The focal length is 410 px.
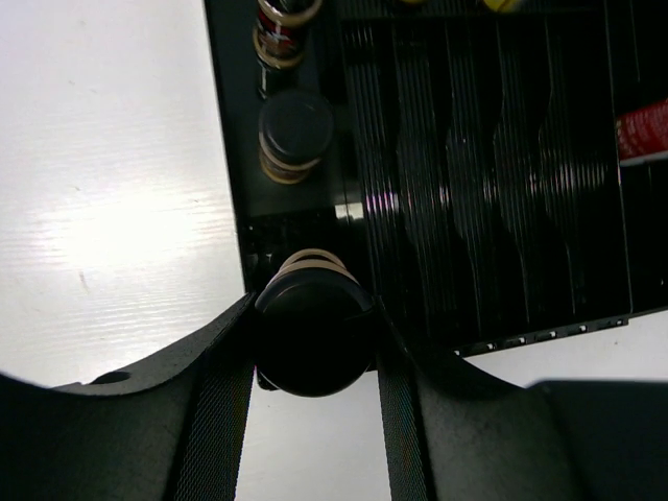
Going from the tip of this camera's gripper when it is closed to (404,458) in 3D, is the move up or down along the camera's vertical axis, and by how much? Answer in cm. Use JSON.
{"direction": "down", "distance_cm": 2.3}

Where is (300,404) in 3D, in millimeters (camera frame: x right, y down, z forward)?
(-26, 122, 327)

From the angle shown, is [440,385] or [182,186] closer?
[440,385]

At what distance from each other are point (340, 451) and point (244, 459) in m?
0.078

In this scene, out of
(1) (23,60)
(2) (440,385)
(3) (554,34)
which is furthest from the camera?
(3) (554,34)

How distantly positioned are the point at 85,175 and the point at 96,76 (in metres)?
0.072

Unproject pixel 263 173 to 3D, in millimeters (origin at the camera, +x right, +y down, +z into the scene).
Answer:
(-52, -60, 311)

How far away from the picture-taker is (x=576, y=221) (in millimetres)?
348

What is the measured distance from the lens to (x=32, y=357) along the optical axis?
294mm

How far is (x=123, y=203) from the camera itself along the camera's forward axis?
298 millimetres

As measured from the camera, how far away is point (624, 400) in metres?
0.032

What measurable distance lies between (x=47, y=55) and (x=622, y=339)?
526 mm

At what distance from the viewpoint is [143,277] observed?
0.303 m

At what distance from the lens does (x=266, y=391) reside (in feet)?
1.057

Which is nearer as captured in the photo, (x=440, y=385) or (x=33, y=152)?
(x=440, y=385)

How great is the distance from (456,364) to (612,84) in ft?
1.088

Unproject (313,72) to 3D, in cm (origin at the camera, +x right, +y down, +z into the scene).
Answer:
(-1.4, -13.9, 31.2)

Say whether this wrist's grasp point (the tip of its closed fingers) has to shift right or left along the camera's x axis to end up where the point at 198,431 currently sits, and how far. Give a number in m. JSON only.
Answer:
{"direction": "left", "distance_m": 0.021}

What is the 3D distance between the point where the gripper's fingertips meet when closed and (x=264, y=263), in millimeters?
171

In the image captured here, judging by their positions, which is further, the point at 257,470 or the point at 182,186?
the point at 257,470

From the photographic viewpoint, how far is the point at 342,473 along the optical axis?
1.102 ft

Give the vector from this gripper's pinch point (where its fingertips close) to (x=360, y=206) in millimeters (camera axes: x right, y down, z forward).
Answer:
(28, -54, 171)

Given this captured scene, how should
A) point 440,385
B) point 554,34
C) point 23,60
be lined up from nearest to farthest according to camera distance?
point 440,385 → point 23,60 → point 554,34

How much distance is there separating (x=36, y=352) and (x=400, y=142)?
1.031 feet

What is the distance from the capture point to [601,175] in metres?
0.343

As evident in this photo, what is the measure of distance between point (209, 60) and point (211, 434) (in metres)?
0.289

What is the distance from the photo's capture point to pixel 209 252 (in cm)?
30.9
